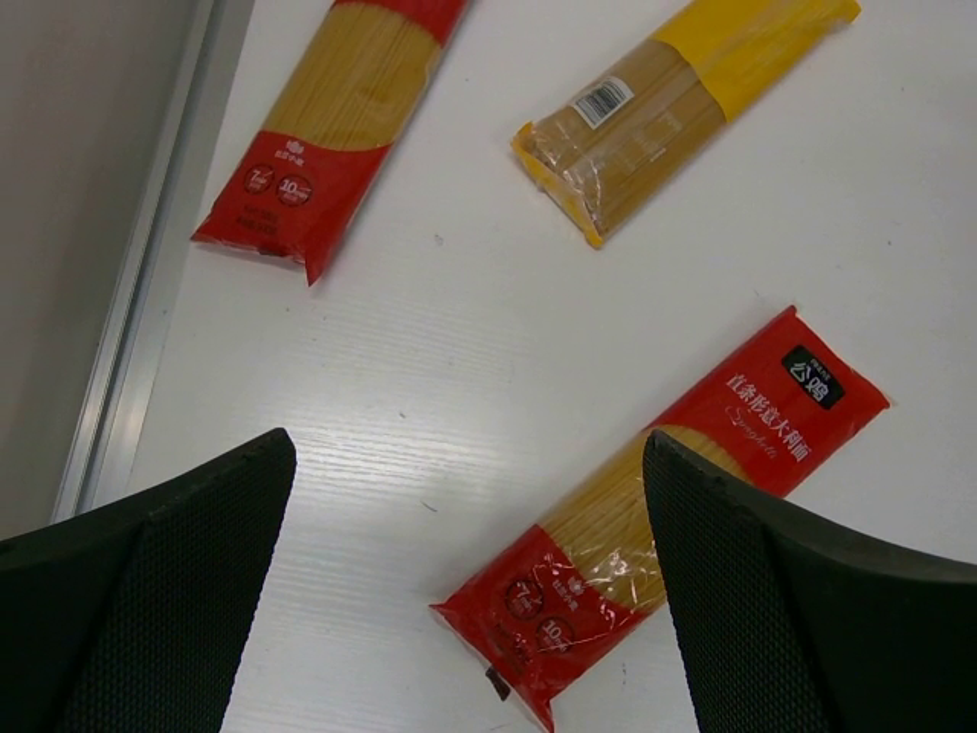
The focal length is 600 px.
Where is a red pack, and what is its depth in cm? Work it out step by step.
Pixel: (571, 588)
Endpoints: (493, 669), (825, 347)
Size in pixels = sqrt((825 - 493)**2 + (669 - 347)**2) = 463 px
Actual size ~ 27.0 cm
Distance = focal length * actual size / size in pixels = 600 * 27.0 / 463 = 35.0 cm
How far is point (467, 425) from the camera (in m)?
0.37
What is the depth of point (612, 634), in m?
0.32
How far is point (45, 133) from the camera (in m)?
0.38
